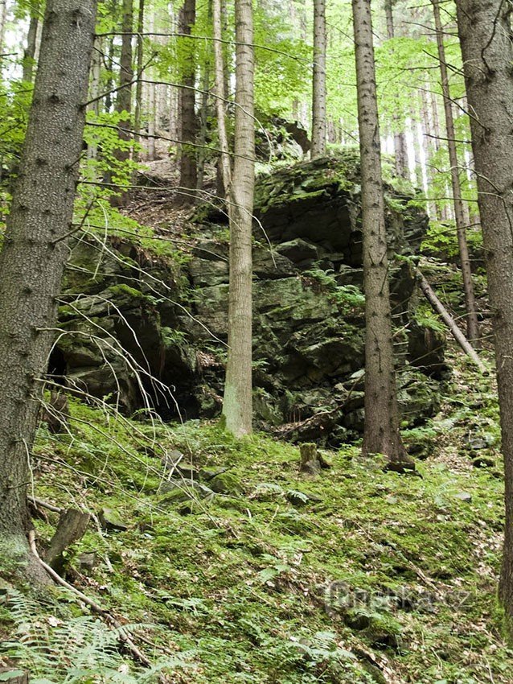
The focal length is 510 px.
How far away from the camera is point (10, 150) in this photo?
795cm

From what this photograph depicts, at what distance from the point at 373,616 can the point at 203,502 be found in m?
2.01

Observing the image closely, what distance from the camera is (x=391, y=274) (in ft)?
40.2

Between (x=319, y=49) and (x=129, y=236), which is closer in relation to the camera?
(x=129, y=236)

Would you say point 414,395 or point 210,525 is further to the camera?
point 414,395

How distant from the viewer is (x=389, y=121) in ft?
104

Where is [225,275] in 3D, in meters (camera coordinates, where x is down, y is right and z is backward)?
(-1.59, -0.74, -12.30)

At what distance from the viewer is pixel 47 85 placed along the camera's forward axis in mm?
3084

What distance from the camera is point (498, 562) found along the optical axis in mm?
5609

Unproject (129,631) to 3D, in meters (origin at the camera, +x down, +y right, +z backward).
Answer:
(1.60, -0.71, -2.84)

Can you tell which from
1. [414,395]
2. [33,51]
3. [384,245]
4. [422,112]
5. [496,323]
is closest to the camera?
[496,323]

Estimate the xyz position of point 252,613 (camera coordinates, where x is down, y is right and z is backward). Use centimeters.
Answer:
(201, -3, -379)

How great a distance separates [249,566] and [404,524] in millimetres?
2351

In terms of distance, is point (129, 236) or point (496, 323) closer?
point (496, 323)

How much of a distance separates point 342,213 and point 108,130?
563 centimetres

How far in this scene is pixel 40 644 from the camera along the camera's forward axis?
2369 mm

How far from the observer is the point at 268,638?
3553 mm

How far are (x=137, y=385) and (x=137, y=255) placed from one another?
2.74 metres

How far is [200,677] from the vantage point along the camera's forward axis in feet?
9.49

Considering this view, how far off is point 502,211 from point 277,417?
22.9ft

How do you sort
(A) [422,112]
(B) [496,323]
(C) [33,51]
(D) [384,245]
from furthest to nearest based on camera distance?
(A) [422,112] → (C) [33,51] → (D) [384,245] → (B) [496,323]

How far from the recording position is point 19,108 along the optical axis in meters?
7.77

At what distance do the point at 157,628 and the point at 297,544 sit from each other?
2.18 metres
